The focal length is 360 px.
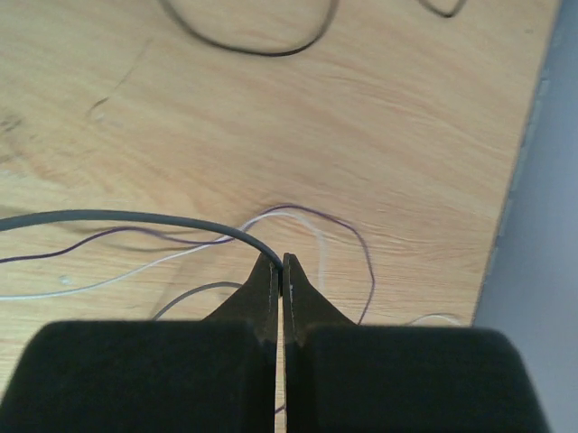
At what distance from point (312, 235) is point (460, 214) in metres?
0.177

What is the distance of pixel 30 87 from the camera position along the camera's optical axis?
0.188m

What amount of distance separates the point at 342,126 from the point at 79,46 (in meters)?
0.183

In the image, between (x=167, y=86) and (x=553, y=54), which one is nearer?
(x=167, y=86)

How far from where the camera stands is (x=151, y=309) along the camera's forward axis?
235 mm

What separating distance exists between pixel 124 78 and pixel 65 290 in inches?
5.17

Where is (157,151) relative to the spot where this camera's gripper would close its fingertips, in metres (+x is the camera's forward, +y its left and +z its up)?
(0.073, 0.078, 0.061)

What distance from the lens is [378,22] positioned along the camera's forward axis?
28.3 centimetres

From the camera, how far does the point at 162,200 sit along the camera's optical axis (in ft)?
0.747

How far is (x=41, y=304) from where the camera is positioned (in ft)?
0.672

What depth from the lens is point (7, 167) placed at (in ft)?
0.618

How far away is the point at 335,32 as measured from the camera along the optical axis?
0.267 meters

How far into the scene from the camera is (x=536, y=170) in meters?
0.446

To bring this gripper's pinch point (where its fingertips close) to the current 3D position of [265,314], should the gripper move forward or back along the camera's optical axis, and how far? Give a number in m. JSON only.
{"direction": "back", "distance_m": 0.067}

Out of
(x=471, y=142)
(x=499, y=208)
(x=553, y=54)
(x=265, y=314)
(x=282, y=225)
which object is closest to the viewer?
(x=265, y=314)

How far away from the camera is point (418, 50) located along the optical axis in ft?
1.003

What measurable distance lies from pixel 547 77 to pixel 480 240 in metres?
0.249

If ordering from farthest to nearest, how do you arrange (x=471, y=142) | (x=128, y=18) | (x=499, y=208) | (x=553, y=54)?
(x=553, y=54) → (x=499, y=208) → (x=471, y=142) → (x=128, y=18)

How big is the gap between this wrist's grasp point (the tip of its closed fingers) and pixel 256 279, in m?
0.040

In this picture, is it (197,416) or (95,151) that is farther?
(95,151)

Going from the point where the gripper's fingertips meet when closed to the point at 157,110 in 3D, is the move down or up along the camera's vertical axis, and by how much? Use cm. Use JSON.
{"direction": "up", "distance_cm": 8.5}

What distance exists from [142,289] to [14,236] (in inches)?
2.97

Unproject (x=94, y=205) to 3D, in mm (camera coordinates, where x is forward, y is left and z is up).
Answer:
(210, 118, 8)

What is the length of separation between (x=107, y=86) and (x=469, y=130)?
321 mm

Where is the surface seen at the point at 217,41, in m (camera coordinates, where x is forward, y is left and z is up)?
(0.228, 0.048, 0.115)

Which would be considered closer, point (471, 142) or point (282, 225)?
point (282, 225)

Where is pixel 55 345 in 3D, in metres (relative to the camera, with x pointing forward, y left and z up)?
(0.032, 0.021, -0.011)
